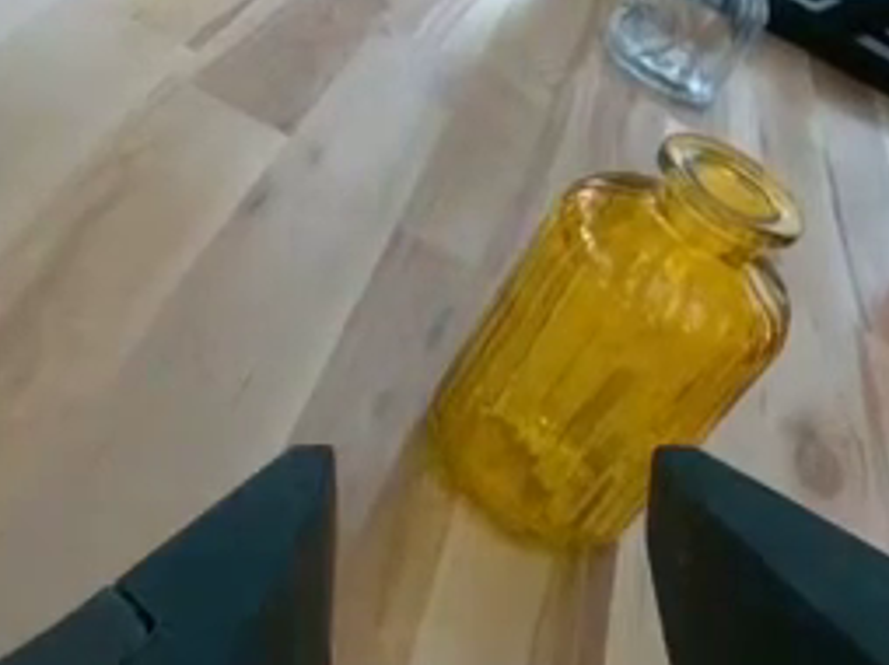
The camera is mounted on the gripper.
1. Looking at the amber vase at [628, 337], how wide is it? (Unit: centimeters)
5.8cm
2. How long is the amber vase at [628, 337], measured along its longest visible side? (Unit: centimeters)
10.3cm
3. Tell me the distance from the viewpoint to the amber vase at [628, 337]. (Unit: centimeters)
25.0cm
